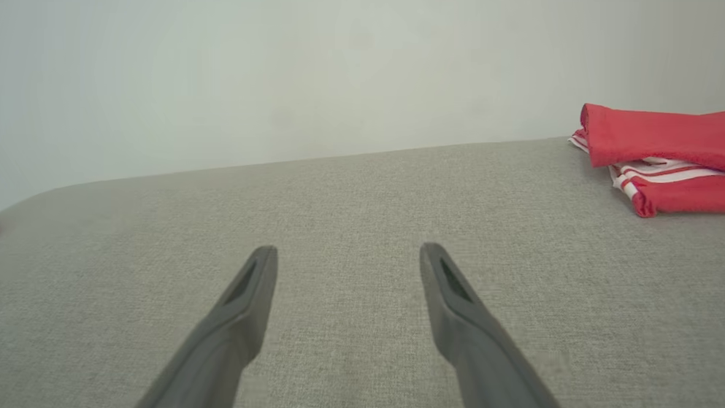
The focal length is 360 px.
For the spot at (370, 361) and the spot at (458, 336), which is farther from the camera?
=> spot at (370, 361)
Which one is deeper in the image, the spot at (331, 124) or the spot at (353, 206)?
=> spot at (331, 124)
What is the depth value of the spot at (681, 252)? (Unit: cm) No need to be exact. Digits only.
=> 21
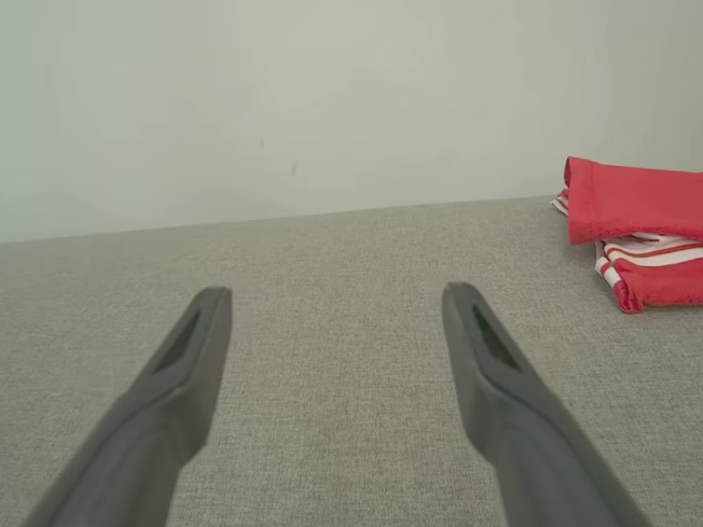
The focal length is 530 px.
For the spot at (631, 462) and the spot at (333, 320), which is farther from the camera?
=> spot at (333, 320)
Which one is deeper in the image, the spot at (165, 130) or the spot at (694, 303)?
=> spot at (165, 130)
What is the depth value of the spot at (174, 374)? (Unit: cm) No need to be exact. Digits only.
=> 9
